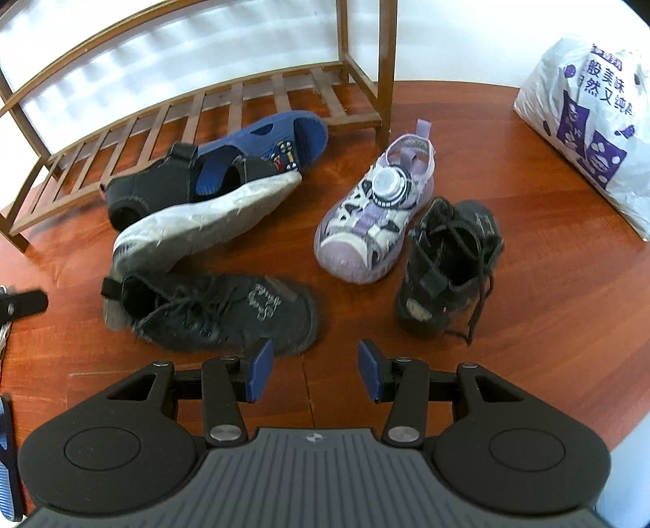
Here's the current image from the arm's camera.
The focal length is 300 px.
Input: is the blue sandal at (264, 134) behind the white sole at (203, 218) depth-wise
Answer in JSON.
Output: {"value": true}
Input: Estimate the distance that separates the white sole at (203, 218) and the black sneaker at (219, 308). [mm] Roughly is fine. Answer in JSON.
Output: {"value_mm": 75}
Input: distance from the purple-white sneaker at (374, 219) to the blue sandal at (264, 134)? [mm] Roughly is fine. Answer in JSON.
Output: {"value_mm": 151}
Input: Measure the red-brown wooden floor at (548, 325) to the point at (87, 100), straight line. [mm] Roughly is fine. Answer in JSON.
Output: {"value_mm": 805}
